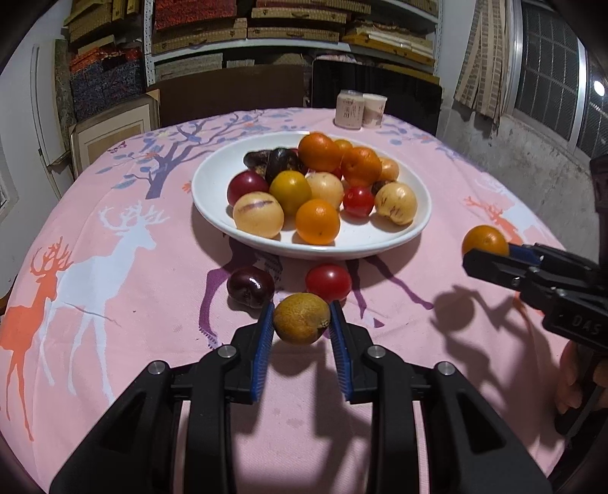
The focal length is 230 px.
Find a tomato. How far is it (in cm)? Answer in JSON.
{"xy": [330, 282], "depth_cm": 15.0}
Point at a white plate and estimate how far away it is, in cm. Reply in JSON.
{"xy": [209, 181], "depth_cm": 23.3}
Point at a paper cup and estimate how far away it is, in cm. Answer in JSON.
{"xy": [374, 102], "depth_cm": 45.5}
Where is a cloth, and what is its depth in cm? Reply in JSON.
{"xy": [127, 261], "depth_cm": 17.4}
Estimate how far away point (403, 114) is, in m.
1.269
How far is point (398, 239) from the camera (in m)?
0.161
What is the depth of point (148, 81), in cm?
83.7
